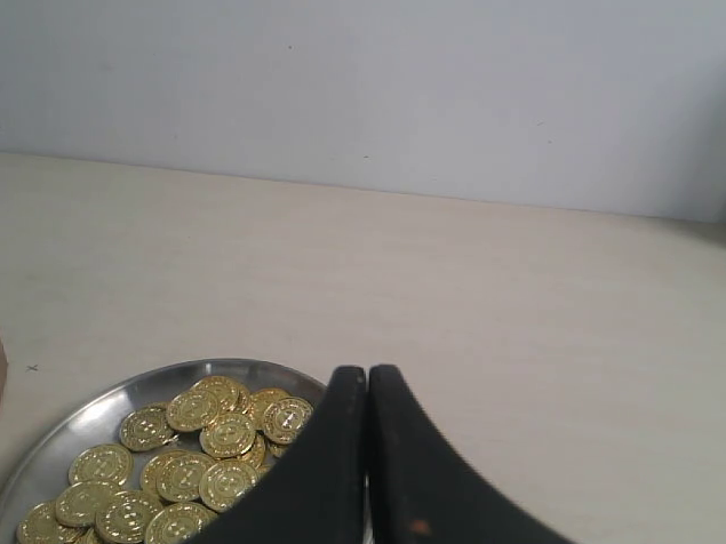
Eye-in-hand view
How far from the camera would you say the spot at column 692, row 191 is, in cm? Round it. 64 centimetres
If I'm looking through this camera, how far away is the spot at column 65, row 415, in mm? 357 millimetres
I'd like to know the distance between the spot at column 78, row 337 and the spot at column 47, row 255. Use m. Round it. 0.15 metres
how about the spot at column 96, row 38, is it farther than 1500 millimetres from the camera no
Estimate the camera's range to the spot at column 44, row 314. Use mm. 469 millimetres
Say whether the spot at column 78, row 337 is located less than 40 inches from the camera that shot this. yes
